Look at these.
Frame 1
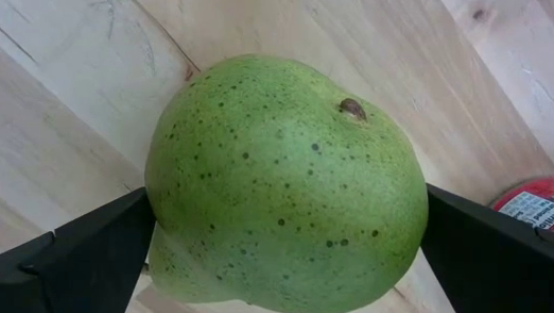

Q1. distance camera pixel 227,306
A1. roughly 15.5 centimeters

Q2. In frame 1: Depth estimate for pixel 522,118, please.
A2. roughly 15.7 centimeters

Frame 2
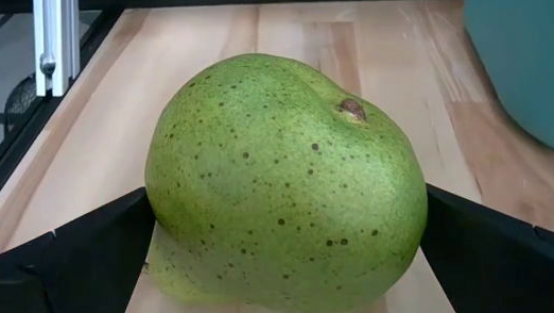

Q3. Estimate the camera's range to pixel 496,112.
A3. roughly 18.6 centimeters

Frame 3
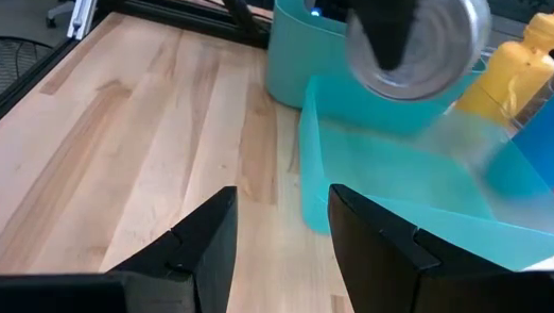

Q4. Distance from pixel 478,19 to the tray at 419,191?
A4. roughly 24.8 centimeters

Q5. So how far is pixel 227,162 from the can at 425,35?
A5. roughly 21.8 centimeters

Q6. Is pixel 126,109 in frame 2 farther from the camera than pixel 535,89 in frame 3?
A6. no

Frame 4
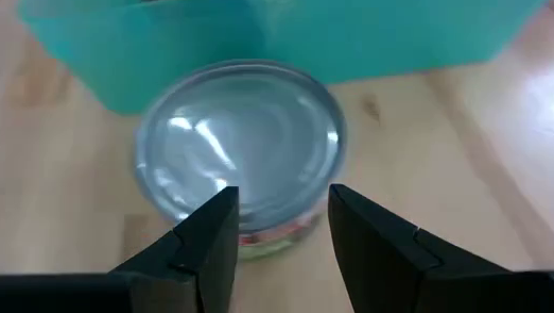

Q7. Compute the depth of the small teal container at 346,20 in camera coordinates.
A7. roughly 15.2 centimeters

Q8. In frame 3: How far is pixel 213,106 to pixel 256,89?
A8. roughly 8.3 centimeters

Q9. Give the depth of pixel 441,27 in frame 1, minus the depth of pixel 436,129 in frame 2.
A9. -4.1 centimeters

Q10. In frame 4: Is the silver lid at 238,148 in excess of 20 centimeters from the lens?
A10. no

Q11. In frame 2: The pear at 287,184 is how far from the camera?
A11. roughly 7.9 centimeters

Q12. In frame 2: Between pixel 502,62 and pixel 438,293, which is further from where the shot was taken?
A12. pixel 502,62

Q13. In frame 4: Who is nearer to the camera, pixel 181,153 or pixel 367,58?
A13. pixel 181,153

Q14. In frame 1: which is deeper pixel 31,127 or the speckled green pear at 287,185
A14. pixel 31,127

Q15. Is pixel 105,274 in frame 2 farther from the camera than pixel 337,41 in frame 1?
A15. no

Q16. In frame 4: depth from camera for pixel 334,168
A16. roughly 11.6 centimeters

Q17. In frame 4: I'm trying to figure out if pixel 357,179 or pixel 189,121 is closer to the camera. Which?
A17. pixel 189,121

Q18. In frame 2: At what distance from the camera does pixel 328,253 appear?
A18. roughly 8.0 centimeters

